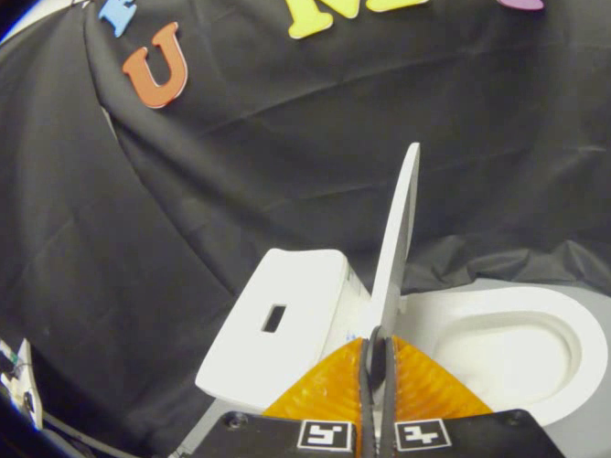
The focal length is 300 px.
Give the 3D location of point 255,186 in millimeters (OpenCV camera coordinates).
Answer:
(-198, -186, 1122)

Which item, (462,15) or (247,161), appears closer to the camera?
(462,15)

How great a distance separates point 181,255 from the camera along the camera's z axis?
1.24 m

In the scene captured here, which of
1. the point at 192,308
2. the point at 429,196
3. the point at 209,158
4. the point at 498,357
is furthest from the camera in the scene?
the point at 192,308

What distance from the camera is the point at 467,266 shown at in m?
1.08

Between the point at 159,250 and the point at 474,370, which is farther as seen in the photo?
the point at 159,250

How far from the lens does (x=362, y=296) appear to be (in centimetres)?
55.4

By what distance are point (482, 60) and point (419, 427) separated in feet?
2.82

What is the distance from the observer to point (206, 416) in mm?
997

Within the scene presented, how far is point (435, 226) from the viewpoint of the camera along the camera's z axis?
999 millimetres

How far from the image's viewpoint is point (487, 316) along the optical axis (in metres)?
0.45

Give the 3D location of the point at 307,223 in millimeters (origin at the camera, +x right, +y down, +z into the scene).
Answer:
(8, -25, 1193)

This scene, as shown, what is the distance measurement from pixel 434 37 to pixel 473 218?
71.7cm

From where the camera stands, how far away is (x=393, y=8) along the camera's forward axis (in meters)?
0.51

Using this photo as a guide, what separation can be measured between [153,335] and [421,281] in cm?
125.7

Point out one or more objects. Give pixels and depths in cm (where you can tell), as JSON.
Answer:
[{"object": "tank", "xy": [281, 325], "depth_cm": 46.0}, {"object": "black cloth", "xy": [299, 156], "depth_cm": 96.9}, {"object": "lid", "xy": [398, 243]}, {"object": "open bowl", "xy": [519, 347], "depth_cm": 38.5}]

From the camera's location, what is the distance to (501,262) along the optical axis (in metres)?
0.99

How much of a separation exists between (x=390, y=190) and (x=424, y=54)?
0.53m
